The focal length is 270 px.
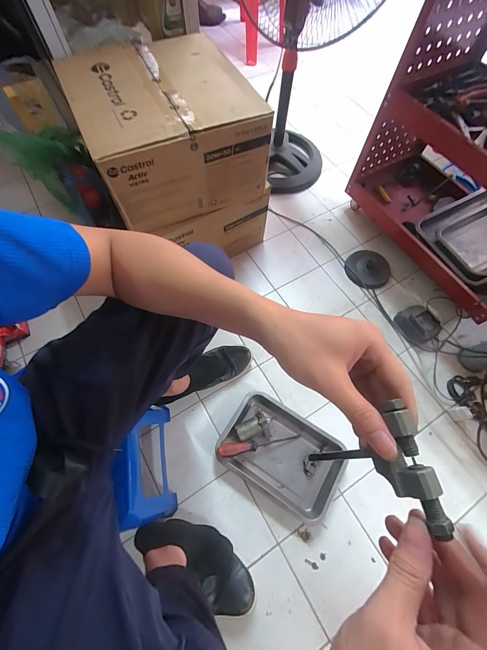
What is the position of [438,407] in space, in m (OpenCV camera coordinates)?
(0.561, 0.238, 0.793)

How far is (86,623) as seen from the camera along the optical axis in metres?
0.28

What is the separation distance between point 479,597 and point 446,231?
3.434 ft

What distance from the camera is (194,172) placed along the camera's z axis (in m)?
0.63

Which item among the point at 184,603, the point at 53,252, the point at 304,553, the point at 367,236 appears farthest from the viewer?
the point at 367,236

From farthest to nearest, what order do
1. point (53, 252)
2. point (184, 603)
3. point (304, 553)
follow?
point (304, 553), point (184, 603), point (53, 252)

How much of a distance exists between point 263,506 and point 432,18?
1.21m

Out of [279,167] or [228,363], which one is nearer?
[228,363]

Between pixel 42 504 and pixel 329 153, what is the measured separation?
1.48 meters

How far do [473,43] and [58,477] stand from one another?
1.31 metres

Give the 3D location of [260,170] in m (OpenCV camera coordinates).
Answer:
(0.044, -0.403, 0.716)

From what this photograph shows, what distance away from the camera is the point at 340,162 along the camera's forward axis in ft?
3.91

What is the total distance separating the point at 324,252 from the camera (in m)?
1.01

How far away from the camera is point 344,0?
2.378 feet

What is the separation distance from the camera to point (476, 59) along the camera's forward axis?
773 mm

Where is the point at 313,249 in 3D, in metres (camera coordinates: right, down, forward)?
(0.258, -0.278, 1.010)

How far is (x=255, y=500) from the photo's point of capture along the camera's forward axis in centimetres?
70.1

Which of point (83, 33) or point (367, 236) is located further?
point (367, 236)

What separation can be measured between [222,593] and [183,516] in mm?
171

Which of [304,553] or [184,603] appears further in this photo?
[304,553]

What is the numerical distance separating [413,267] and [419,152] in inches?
17.16

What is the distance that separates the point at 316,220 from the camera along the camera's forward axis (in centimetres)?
106.2

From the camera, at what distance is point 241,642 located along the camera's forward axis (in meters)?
0.59
